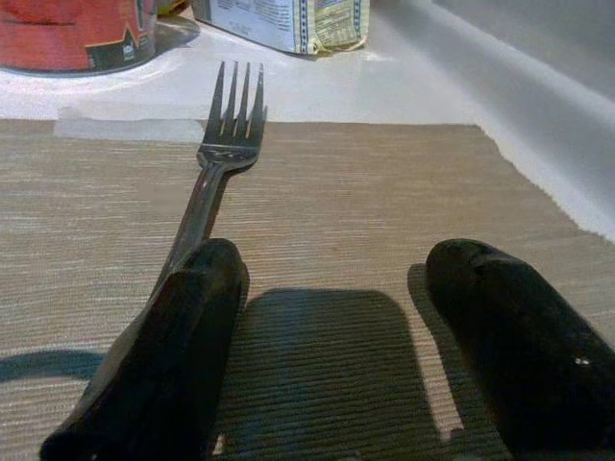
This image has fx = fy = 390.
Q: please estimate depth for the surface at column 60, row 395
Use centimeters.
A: Roughly 8.5 centimeters.
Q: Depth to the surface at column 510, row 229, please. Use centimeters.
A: Roughly 14.8 centimeters.
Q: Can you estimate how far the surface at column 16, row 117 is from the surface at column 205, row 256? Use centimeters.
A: Roughly 15.5 centimeters.
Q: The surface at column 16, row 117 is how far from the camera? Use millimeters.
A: Roughly 177 millimeters.
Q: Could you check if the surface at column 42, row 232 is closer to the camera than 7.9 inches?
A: Yes.
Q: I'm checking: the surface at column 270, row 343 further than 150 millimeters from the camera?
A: No.
